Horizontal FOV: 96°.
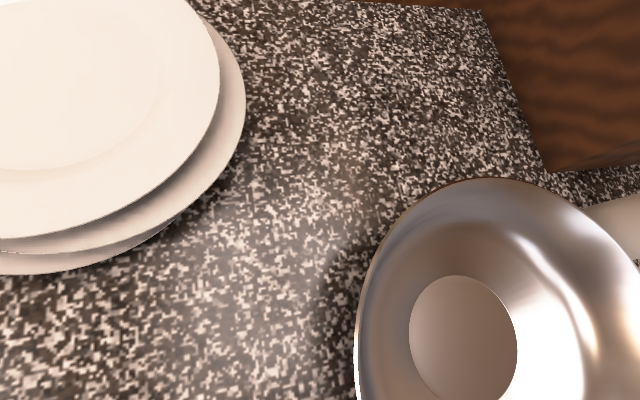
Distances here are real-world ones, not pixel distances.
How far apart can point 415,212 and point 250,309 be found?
0.511 ft

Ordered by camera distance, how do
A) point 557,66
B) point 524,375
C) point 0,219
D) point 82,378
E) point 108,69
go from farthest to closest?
point 557,66 > point 524,375 > point 108,69 > point 82,378 > point 0,219

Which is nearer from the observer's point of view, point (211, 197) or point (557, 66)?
point (211, 197)

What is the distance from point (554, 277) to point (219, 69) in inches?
14.31

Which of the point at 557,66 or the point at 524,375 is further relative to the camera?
the point at 557,66

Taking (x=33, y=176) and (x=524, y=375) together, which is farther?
(x=524, y=375)

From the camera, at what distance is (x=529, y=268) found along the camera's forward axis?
0.281m

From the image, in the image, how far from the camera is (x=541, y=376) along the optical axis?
260 mm

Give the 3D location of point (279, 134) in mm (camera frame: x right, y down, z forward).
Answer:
(-41, -67, 295)

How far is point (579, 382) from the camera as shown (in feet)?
0.829

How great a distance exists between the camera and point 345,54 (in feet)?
1.131

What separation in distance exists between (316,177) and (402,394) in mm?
200

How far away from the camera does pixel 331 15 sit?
1.178ft

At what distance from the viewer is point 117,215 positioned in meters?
0.214

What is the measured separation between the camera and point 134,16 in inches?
9.98

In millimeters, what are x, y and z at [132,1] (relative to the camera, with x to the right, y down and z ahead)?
(-165, -175, 254)

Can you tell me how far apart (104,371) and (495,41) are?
566 mm

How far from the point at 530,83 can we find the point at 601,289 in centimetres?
25.1

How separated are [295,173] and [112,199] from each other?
0.150 m

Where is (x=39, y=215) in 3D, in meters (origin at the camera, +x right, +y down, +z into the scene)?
(-0.184, 0.010, 0.189)

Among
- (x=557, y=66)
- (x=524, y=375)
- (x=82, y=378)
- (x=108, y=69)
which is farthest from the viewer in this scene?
(x=557, y=66)

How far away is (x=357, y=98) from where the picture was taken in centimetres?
32.9

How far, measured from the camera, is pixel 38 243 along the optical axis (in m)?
0.198
